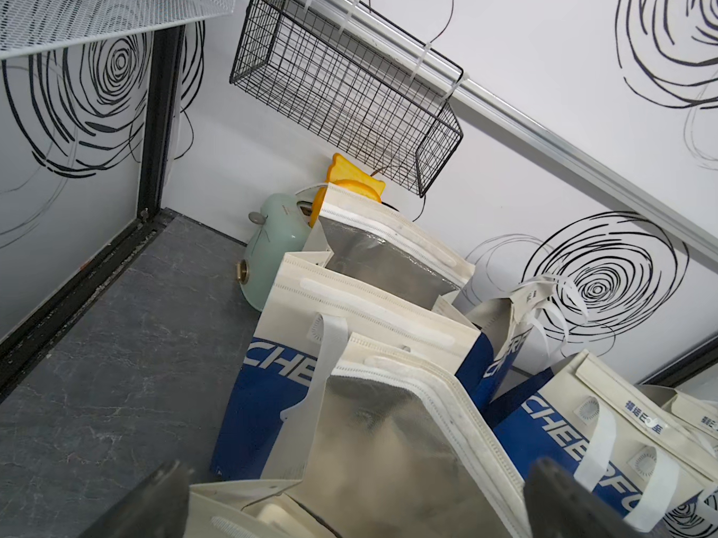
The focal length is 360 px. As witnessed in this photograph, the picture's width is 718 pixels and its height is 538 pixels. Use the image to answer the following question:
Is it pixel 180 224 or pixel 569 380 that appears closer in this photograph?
pixel 569 380

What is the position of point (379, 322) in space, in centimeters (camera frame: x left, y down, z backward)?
(-1.8, 4.6, -31.9)

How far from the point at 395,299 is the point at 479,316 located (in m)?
0.234

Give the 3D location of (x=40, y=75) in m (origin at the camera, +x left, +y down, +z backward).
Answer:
(0.318, -0.180, -0.351)

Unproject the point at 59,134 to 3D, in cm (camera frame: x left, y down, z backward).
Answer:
(34.5, -14.6, -40.6)

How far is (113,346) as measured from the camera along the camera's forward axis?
44.9 centimetres

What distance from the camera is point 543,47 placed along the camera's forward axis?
1.716 ft

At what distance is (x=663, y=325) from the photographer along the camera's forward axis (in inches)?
31.63

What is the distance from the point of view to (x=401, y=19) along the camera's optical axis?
1.708 ft

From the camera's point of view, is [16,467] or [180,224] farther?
[180,224]

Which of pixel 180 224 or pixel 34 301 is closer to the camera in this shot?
pixel 34 301

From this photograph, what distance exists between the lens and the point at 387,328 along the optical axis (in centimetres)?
32.1

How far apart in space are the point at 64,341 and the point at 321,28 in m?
0.505

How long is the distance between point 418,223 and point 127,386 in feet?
1.750

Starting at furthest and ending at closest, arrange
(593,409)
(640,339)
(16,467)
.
(640,339)
(593,409)
(16,467)

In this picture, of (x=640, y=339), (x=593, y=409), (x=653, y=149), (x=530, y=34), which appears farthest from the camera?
(x=640, y=339)

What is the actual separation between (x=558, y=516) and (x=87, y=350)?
0.519 meters

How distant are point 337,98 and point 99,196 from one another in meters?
0.386

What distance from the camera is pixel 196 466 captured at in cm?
40.2

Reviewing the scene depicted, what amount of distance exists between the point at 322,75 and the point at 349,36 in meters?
0.063

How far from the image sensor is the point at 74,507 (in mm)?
332

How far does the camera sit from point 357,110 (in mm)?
552

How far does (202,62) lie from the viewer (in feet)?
1.869
